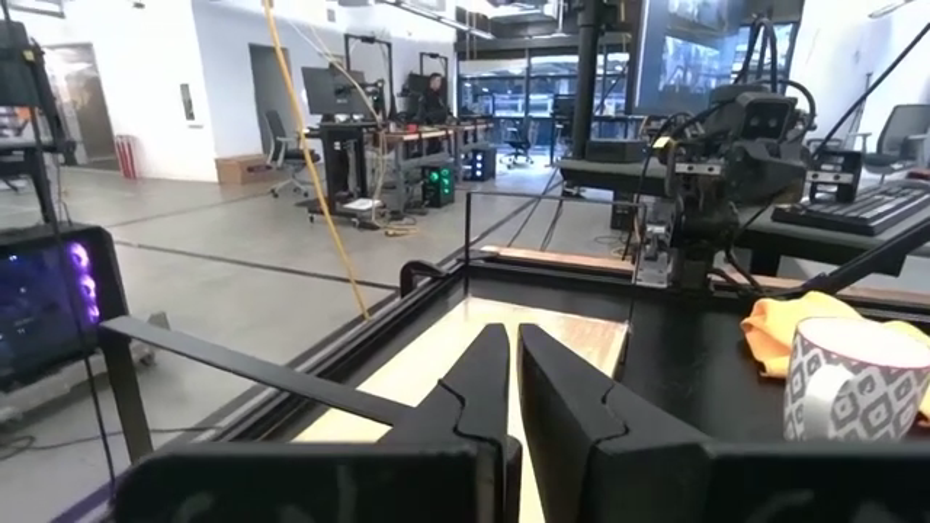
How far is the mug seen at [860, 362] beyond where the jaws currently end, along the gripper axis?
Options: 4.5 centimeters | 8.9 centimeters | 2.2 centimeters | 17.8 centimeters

17.8 centimeters

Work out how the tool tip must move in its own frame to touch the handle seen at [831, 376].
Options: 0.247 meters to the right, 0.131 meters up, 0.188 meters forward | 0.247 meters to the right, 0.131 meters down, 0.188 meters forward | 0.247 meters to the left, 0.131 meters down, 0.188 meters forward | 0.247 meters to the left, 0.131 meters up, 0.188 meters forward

0.247 meters to the right, 0.131 meters down, 0.188 meters forward

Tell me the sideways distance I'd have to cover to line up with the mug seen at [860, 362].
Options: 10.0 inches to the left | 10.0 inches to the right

10.0 inches to the right

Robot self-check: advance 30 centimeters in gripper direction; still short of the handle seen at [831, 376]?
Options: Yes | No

No

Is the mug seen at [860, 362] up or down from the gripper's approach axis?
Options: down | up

down

